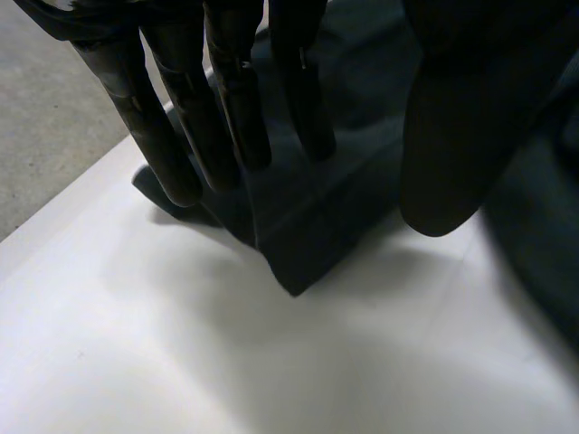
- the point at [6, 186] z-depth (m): 0.464
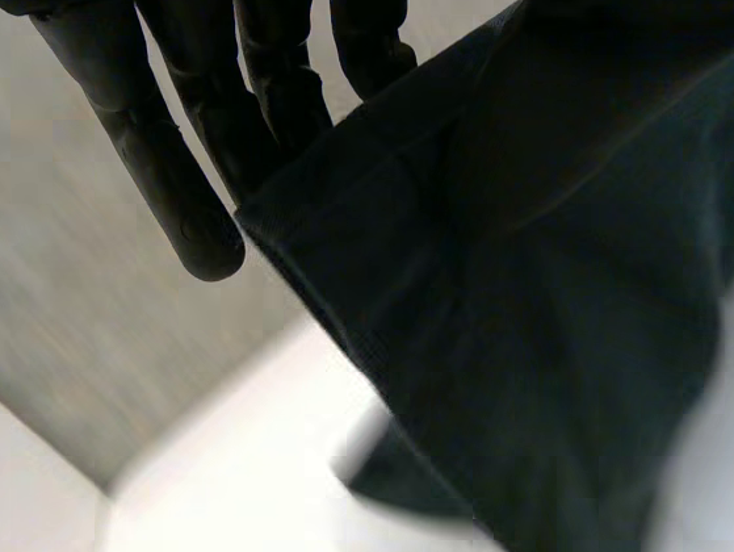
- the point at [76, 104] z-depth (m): 0.639
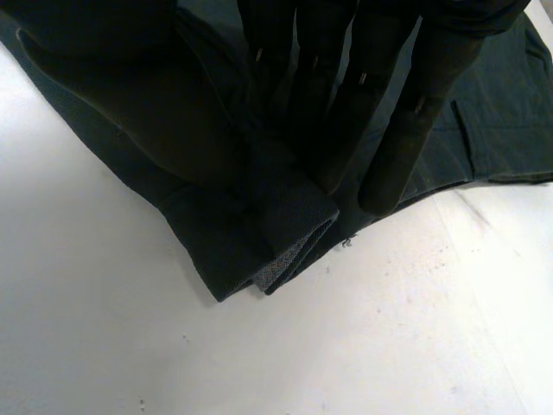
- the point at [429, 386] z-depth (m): 0.164
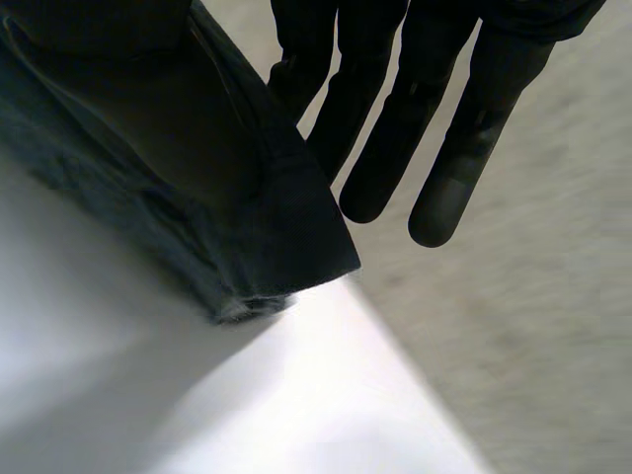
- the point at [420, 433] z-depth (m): 0.557
